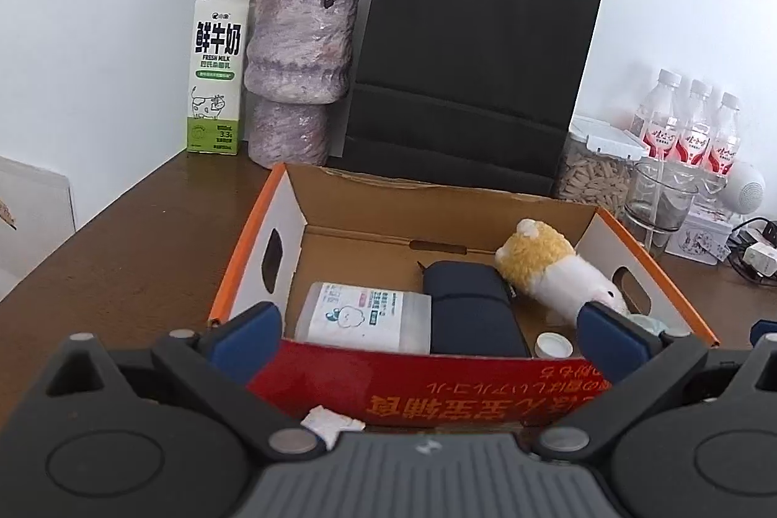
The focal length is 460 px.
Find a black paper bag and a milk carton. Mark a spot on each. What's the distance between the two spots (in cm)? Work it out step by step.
Black paper bag: at (477, 40), depth ≈ 49.9 cm
Milk carton: at (222, 15), depth ≈ 49.9 cm
Difference in the image plane ≈ 31.2 cm
Depth difference = 49.9 − 49.9 = 0.0 cm
Total distance = √(difference in the image plane² + depth difference²) = √(31.2² + 0.0²) = 31.2 cm
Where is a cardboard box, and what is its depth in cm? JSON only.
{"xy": [315, 222], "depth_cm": 44.1}
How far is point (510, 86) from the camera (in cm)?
51.4
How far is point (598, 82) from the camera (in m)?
0.617
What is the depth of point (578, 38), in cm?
48.1
